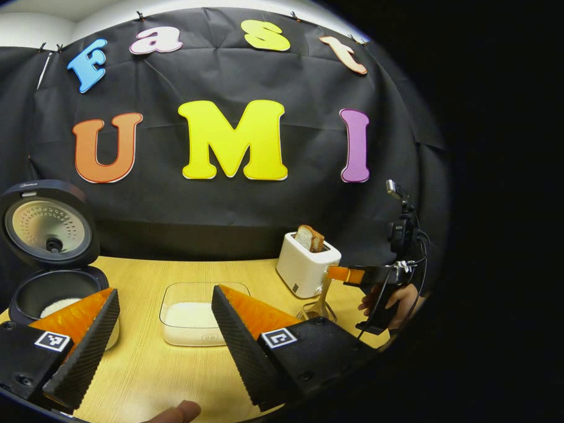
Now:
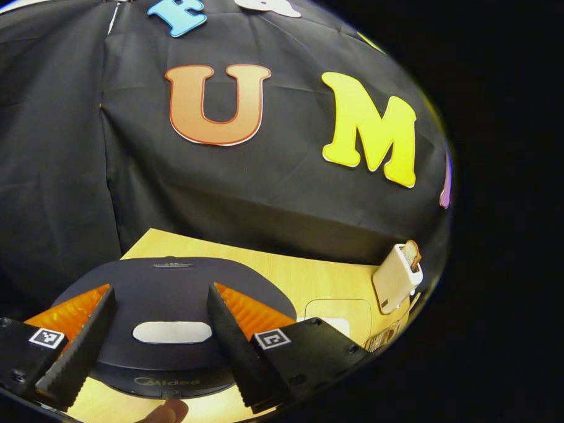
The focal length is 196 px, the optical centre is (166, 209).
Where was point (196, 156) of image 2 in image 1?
[95, 192]
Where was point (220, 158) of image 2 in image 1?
[110, 192]
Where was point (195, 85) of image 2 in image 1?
[91, 137]
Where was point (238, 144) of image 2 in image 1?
[120, 179]
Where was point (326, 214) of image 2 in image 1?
[201, 221]
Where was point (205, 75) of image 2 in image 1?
[98, 127]
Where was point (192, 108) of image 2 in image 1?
[89, 156]
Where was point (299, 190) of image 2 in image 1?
[171, 206]
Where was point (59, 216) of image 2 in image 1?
[3, 248]
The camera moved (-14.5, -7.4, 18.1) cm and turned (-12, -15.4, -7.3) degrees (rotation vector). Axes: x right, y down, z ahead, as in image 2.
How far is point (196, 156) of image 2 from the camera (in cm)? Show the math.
Match in image 1: (95, 192)
Lens distortion: too large to triangulate
Depth ~ 52.5 cm
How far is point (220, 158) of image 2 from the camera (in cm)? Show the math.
Match in image 1: (110, 192)
Lens distortion: too large to triangulate
Depth ~ 49.7 cm
